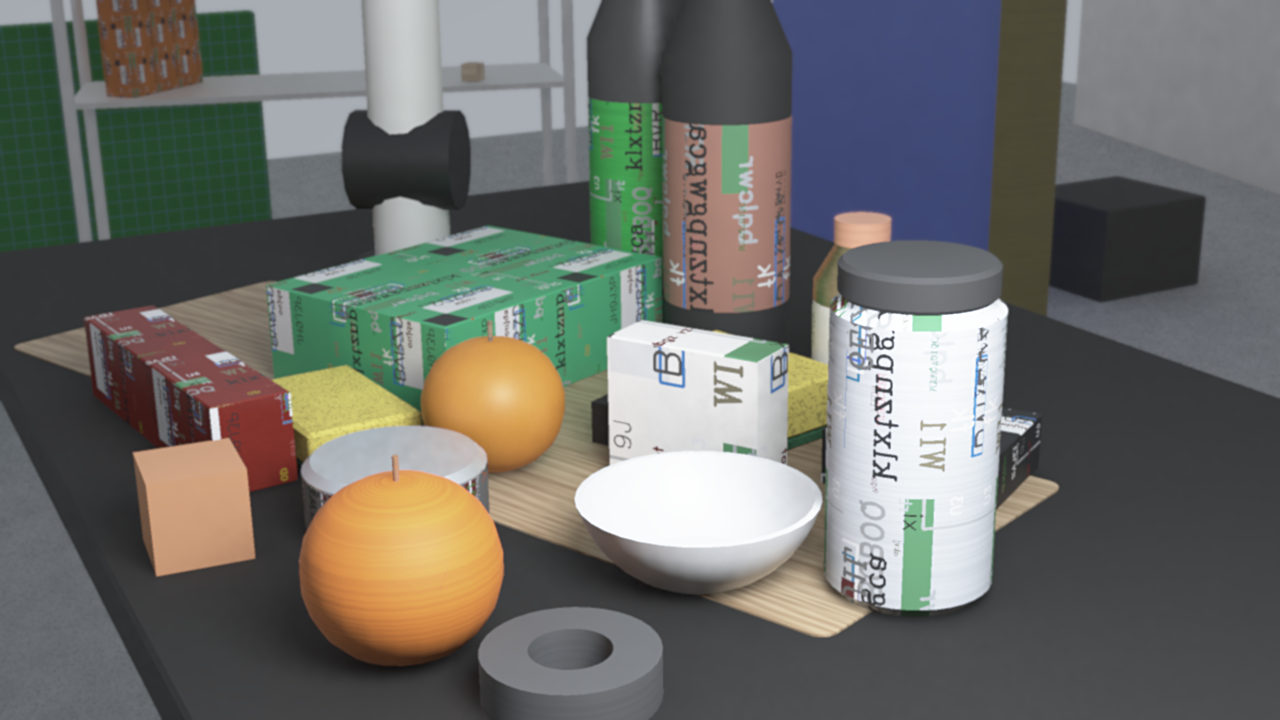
The photo places the cube seen at column 194, row 506 at a depth of 71 centimeters.
Seen from the camera, the box seen at column 455, row 302 lies at a depth of 90 centimeters.
In camera coordinates, the surface at column 313, row 257 has a depth of 125 centimeters.
The surface at column 656, row 642 is at a depth of 60 centimeters.
The surface at column 19, row 679 appears at a camera distance of 202 centimeters.
Between the surface at column 290, row 534 and the surface at column 1200, row 90, the one closer to the camera is the surface at column 290, row 534.
